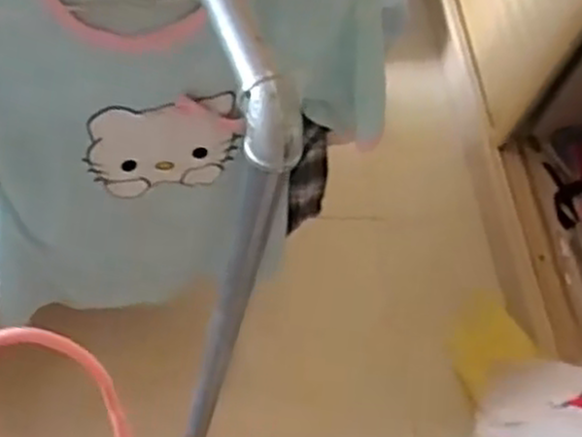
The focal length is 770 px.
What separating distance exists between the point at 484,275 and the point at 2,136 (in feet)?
3.315

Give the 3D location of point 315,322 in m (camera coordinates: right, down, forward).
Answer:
(0.044, 0.217, 1.598)

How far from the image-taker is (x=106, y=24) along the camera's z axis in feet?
2.287

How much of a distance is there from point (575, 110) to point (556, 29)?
18.8 centimetres

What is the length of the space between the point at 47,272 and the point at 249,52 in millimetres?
679

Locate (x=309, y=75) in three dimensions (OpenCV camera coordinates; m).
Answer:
(0.014, -0.139, 0.778)

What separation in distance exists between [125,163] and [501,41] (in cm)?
90.1

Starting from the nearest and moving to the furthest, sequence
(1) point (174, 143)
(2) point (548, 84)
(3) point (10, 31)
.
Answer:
(3) point (10, 31) < (1) point (174, 143) < (2) point (548, 84)

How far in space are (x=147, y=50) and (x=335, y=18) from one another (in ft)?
0.591

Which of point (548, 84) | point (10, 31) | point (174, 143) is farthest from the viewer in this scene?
point (548, 84)

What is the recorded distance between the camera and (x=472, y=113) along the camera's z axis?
1.577 m

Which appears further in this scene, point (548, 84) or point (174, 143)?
point (548, 84)

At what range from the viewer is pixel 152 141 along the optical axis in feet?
2.773

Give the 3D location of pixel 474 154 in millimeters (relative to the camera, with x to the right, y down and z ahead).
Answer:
(342, -119, 1554)

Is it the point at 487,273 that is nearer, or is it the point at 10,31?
the point at 10,31

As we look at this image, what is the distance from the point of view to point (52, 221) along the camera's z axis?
890 mm

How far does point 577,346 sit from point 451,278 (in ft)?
0.865

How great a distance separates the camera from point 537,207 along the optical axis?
58.16 inches

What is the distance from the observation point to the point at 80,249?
40.84 inches

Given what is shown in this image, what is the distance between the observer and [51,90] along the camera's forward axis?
736 mm

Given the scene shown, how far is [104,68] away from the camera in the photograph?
2.427 feet

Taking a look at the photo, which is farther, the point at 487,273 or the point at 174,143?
the point at 487,273

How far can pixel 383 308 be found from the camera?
1.572 meters
